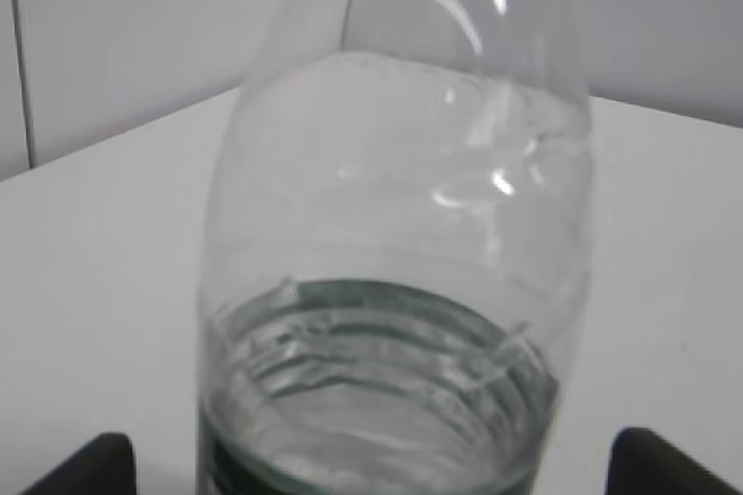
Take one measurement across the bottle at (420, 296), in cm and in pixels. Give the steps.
True span ≈ 16.7 cm
Endpoints: (200, 292), (585, 300)
Apparent span = √((585 − 200)² + (300 − 292)²) = 385 px
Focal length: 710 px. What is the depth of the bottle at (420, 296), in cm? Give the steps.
Depth = focal length × true span / apparent span = 710 × 16.7 / 385 = 30.8 cm
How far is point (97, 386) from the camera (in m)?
0.217
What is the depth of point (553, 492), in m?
0.218
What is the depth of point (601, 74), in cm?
64.1
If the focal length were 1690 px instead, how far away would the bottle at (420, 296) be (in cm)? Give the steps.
Depth = focal length × true span / apparent span = 1690 × 16.7 / 385 = 73.3 cm
